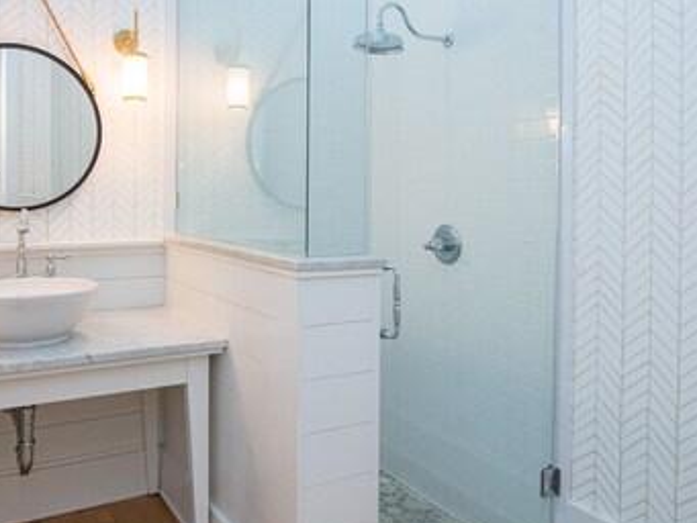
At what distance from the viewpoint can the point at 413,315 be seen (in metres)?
2.40

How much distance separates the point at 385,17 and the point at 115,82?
105 cm

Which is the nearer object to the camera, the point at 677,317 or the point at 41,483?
the point at 677,317

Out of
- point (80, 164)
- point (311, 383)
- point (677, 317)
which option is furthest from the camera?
point (80, 164)

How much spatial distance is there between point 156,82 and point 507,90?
1.32 m

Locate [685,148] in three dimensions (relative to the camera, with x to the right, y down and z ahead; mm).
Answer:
(904, -319, 1704)

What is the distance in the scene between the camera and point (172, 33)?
7.31ft

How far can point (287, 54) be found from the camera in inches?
61.0

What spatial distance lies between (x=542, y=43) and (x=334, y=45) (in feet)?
2.86

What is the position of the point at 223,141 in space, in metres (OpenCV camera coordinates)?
(-0.43, -0.41, 1.92)

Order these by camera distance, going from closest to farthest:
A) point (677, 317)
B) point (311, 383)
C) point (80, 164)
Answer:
point (311, 383) → point (677, 317) → point (80, 164)

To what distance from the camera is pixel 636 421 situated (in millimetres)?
1894

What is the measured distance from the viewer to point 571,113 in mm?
1982

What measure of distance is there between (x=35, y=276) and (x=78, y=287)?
0.38m

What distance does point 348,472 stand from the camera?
5.14 feet

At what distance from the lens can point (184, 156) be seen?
222cm

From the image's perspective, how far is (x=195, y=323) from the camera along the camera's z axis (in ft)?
6.53

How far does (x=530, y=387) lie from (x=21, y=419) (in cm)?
165

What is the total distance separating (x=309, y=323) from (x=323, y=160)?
0.42 metres

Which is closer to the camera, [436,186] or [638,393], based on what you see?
[638,393]

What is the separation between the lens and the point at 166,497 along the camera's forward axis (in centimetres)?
228

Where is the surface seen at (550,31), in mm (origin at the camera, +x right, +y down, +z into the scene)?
(666, -777, 1999)

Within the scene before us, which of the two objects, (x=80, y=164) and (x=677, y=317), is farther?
(x=80, y=164)
